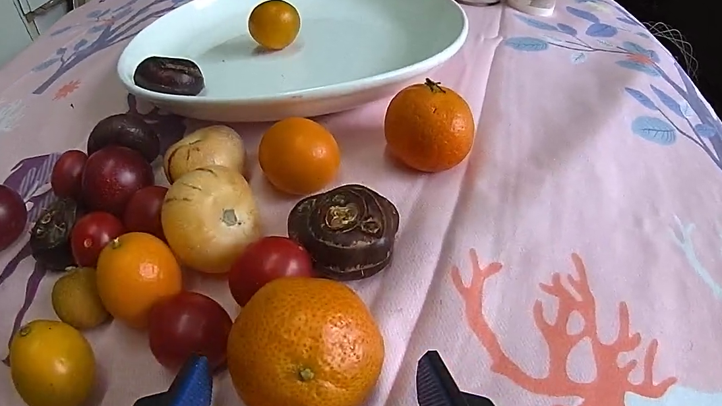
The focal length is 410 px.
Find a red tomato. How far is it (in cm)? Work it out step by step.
Pixel: (271, 257)
Opposite edges: (229, 281), (304, 249)
Span in the image = √((304 - 229)² + (281 - 249)²) = 82 px
True span ≈ 3.0 cm
Depth = focal length · true span / span in the image = 410 · 3.0 / 82 = 15.0 cm
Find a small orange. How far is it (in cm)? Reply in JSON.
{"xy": [428, 126], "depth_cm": 17.3}
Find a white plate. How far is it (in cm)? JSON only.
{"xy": [373, 34], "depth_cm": 28.3}
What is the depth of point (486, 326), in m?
0.14
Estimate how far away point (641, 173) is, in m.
0.17
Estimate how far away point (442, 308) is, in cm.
14.8
